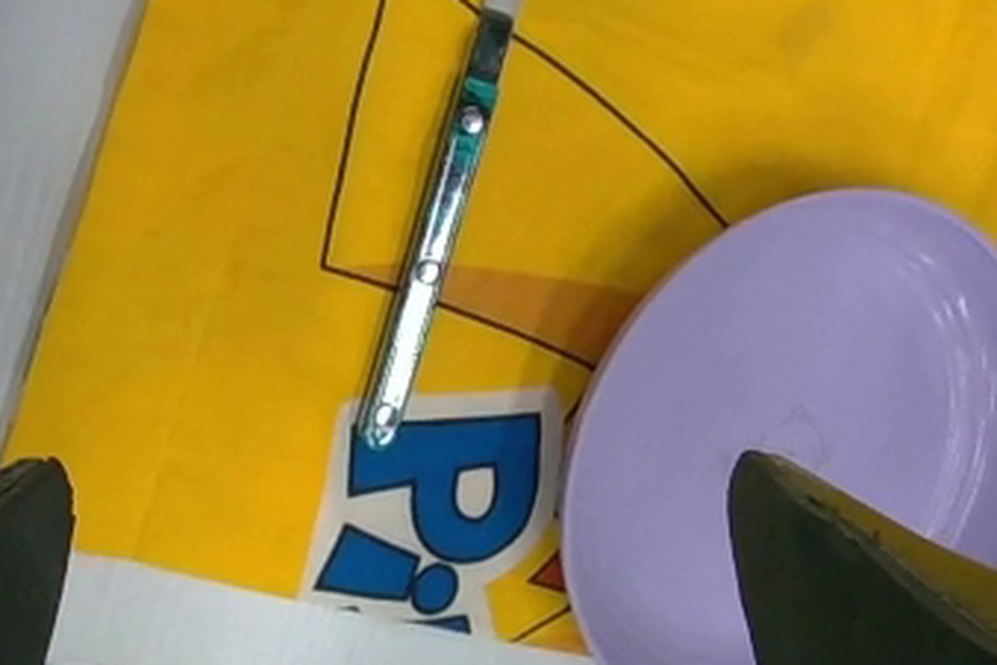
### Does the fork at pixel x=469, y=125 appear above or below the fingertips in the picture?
Above

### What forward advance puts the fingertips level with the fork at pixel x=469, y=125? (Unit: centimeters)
18.2 cm

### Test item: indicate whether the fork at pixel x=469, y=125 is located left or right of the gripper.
Right

